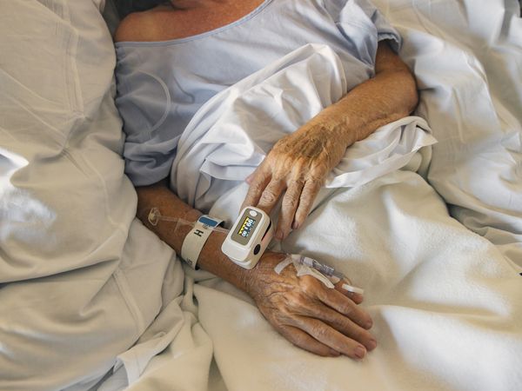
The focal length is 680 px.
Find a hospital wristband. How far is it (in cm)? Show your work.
Pixel: (197, 239)
Edge pixels: (185, 261), (210, 216)
Span in the image = √((210 - 185)² + (261 - 216)²) = 51 px
True span ≈ 7.0 cm
Depth = focal length × true span / span in the image = 680 × 7.0 / 51 = 93.3 cm
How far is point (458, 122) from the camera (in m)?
0.985
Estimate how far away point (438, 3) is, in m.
1.065
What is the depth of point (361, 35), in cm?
101.5
